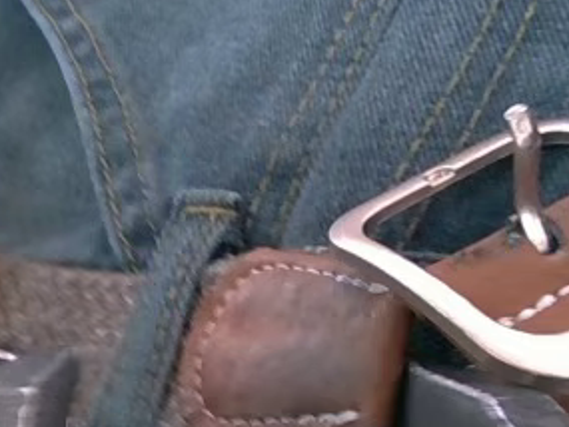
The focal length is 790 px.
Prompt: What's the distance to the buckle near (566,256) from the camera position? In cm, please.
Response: Approximately 10.4 cm.

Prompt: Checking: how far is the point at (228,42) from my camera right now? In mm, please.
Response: Its depth is about 168 mm.

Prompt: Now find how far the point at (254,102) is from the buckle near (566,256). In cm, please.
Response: I get 7.0 cm.

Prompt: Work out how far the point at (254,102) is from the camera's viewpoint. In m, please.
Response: 0.153 m from the camera.

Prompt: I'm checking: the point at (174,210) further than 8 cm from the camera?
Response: yes

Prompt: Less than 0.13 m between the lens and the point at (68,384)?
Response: yes

